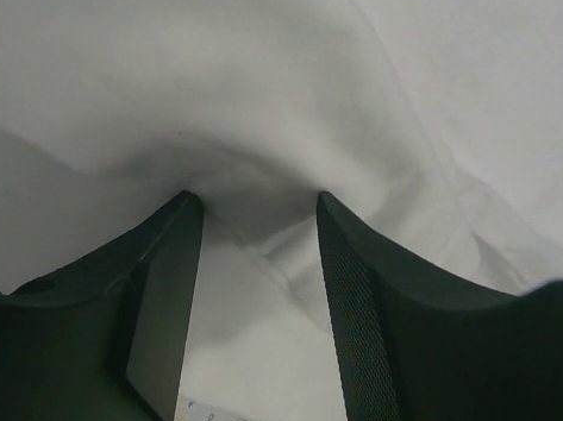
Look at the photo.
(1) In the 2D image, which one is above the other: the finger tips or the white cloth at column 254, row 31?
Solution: the white cloth at column 254, row 31
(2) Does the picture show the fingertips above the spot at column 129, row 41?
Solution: no
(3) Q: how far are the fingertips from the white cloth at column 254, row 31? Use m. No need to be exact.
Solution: 0.05 meters
